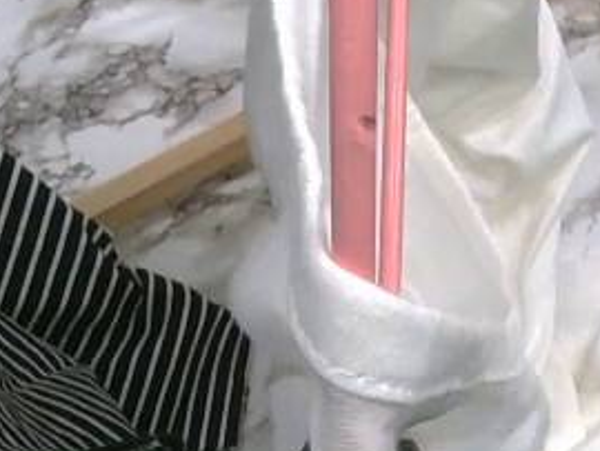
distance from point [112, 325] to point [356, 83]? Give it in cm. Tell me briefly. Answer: Taking depth into account, point [112, 325] and point [356, 83] are 38.6 centimeters apart.
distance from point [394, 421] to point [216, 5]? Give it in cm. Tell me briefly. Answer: Taking depth into account, point [394, 421] and point [216, 5] are 54.1 centimeters apart.
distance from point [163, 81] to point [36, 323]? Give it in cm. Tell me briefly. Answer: Taking depth into account, point [163, 81] and point [36, 323] are 19.7 centimeters apart.
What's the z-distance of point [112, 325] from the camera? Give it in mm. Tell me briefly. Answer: Looking through the camera, point [112, 325] is about 461 millimeters away.
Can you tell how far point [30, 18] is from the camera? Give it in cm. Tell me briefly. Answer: The camera sees point [30, 18] at a depth of 58.4 centimeters.
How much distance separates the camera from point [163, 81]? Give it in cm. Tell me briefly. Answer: Along the camera's viewing axis, point [163, 81] is 57.7 centimeters out.
